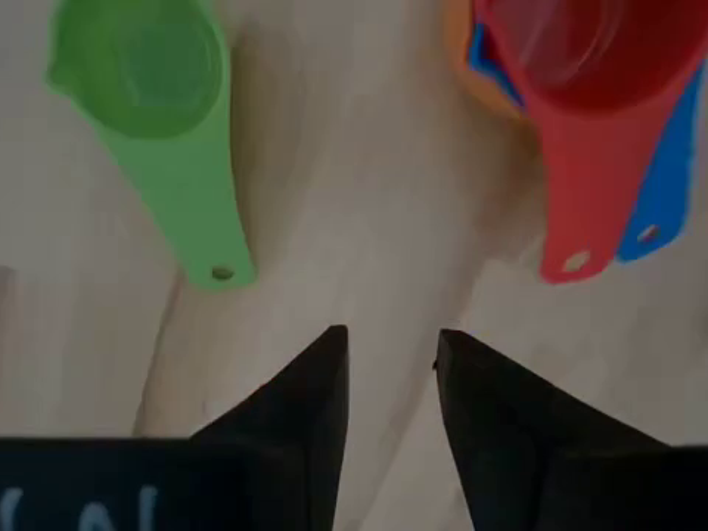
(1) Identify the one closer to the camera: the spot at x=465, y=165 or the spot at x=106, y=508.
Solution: Going with the spot at x=106, y=508.
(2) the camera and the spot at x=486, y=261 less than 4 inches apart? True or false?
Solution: false
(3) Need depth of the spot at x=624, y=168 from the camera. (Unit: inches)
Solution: Looks like 6.5 inches.
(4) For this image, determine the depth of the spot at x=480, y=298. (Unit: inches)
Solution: It's about 9.4 inches away.
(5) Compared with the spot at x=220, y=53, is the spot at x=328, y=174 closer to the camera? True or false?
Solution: false
